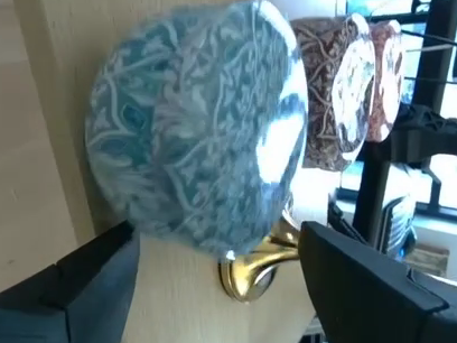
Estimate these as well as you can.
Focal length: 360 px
would the blue patterned round candle holder at column 195, row 124 be more than 3 cm across
True or false?
true
Which sits further from the lens, the blue patterned round candle holder at column 195, row 124 or the gold holder at column 246, row 274?
the gold holder
